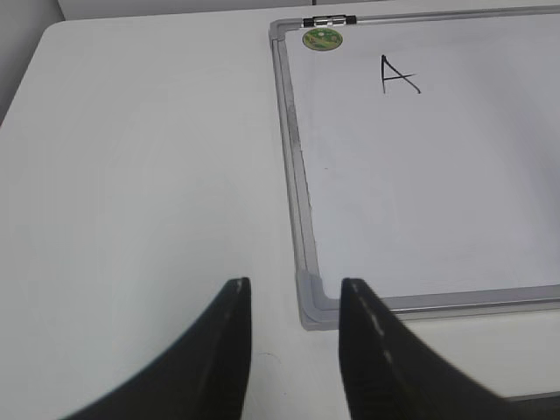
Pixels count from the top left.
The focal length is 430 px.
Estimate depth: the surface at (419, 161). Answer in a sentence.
Along the camera's viewing axis, the surface at (419, 161) is 45.2 cm out.
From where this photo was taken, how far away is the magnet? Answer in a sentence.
The magnet has a depth from the camera of 59.2 cm.
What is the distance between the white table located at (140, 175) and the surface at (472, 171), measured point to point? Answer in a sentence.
Measured in 3D, the distance from the white table located at (140, 175) to the surface at (472, 171) is 34.2 cm.
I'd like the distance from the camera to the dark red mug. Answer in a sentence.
I don't see any dark red mug in this image.
